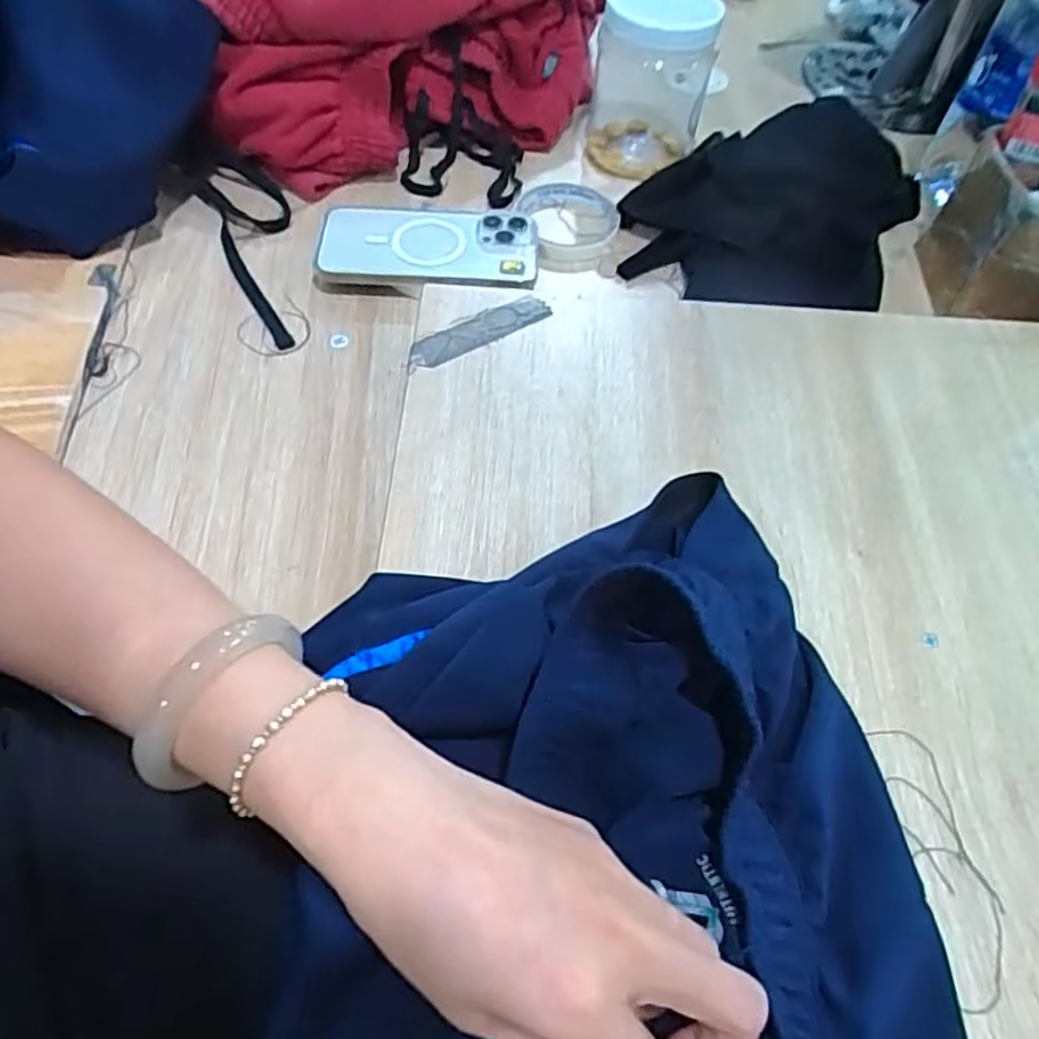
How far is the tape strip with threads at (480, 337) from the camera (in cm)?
48.0
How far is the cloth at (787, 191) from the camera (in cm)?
58.6
